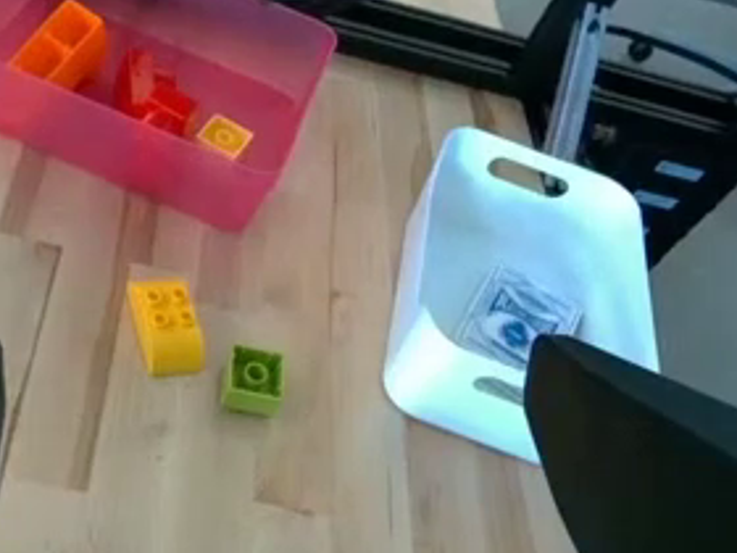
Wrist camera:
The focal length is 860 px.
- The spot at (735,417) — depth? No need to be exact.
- 9 cm
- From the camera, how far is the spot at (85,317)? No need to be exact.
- 48 cm
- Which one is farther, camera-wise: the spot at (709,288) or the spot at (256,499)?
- the spot at (709,288)
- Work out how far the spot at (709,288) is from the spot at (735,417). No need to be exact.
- 220 cm
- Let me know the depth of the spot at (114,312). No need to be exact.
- 49 cm
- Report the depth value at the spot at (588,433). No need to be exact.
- 10 cm
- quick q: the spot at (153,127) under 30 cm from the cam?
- no
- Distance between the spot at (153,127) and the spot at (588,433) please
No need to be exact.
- 45 cm
